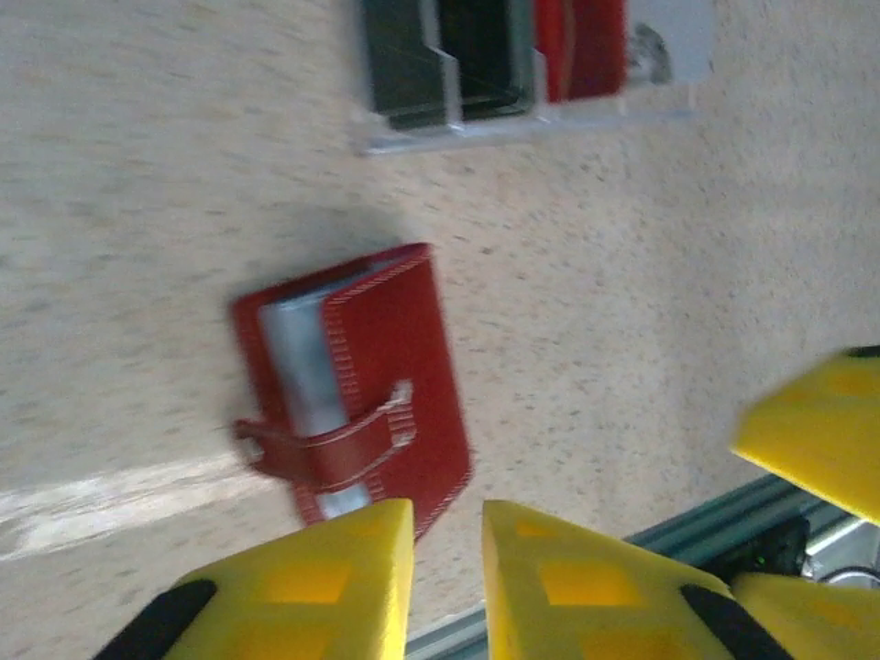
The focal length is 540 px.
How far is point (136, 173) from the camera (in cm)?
17.0
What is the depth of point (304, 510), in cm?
21.7
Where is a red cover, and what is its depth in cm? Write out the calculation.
Position in the image: (402, 446)
Opposite edges: (235, 424), (453, 382)
Size in pixels = sqrt((453 - 235)**2 + (424 - 382)**2) = 222 px
Physical size ~ 8.6 cm
Depth = focal length * physical size / size in pixels = 540 * 8.6 / 222 = 20.9 cm
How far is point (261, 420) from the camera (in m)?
0.20
